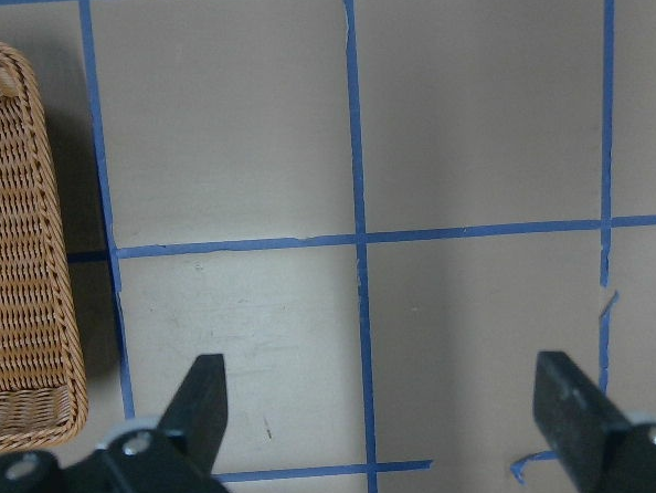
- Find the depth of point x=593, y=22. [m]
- 0.469 m.
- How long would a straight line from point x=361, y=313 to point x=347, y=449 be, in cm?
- 14.2 cm.
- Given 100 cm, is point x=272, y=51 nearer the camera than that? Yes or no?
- Yes.
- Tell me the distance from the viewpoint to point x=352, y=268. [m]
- 0.501 m.
